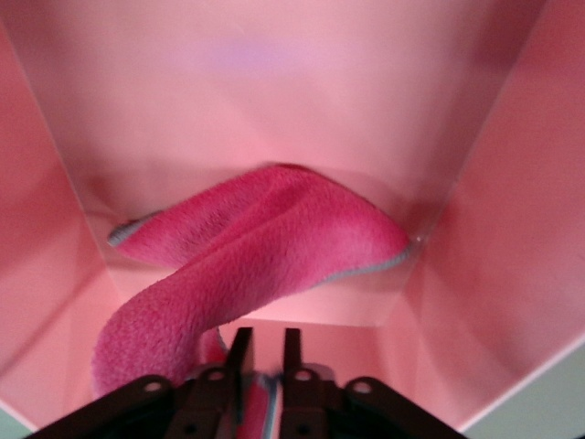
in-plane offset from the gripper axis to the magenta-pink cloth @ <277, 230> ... right by 0.2 cm, up by 5.3 cm
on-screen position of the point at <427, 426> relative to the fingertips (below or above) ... below
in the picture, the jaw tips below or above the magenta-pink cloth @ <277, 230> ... below
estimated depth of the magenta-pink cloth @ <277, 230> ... 17.7 cm
